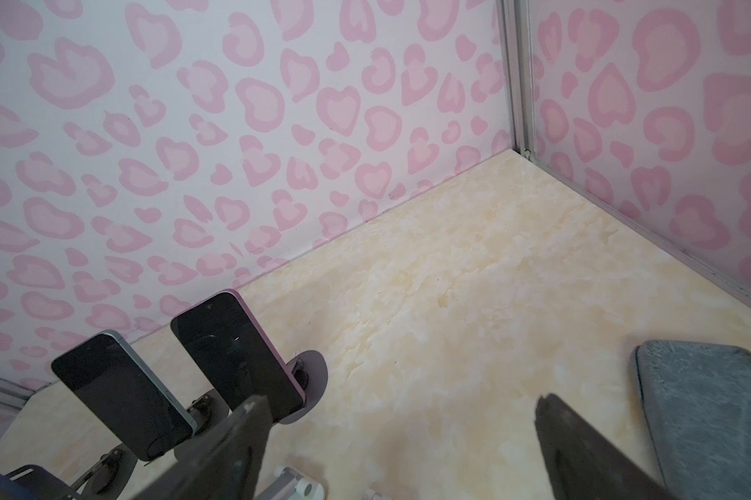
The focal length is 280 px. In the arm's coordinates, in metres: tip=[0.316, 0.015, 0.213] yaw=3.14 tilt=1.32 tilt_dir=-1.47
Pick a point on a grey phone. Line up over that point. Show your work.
Grey phone: pixel (124, 396)
Spot straight below the gripper: below the picture
Error right in the picture ≈ -0.357 m
Error up in the picture ≈ 0.096 m
Picture right, in the arm's axes = (cos(yaw), sin(yaw)) = (cos(3.14), sin(3.14)) = (-1.000, 0.002)
Picture up, in the arm's axes = (-sin(yaw), cos(yaw)) = (-0.002, -1.000)
Move = error right × picture right + error up × picture up = -0.357 × (-1.000, 0.002) + 0.096 × (-0.002, -1.000) = (0.357, -0.097) m
Target = tip + move = (0.316, 0.015) + (0.357, -0.097) = (0.673, -0.082) m
Distance to move = √(0.357² + (-0.097)²) = 0.370 m
Lined up before the move (within 0.02 m)? 0.370 ≥ 0.02, so no
